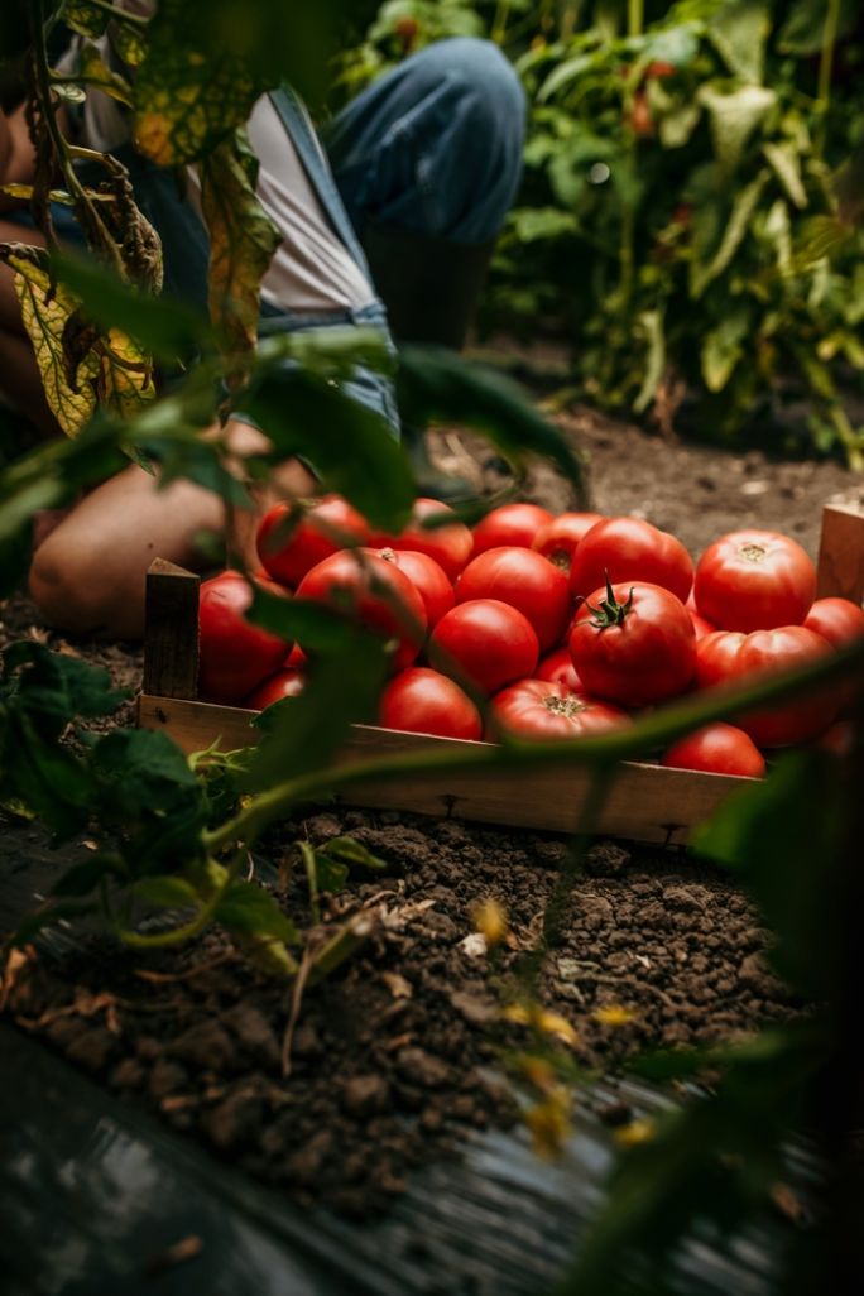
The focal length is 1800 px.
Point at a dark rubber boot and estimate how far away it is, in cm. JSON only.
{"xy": [426, 315], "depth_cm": 170.1}
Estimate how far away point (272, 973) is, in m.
0.89
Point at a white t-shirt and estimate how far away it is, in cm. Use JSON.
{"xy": [278, 195], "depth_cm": 140.1}
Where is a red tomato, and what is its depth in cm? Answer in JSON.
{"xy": [761, 660], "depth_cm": 107.5}
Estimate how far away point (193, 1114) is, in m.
0.83
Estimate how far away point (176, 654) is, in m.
1.07
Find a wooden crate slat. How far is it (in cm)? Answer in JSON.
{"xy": [475, 790], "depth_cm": 104.8}
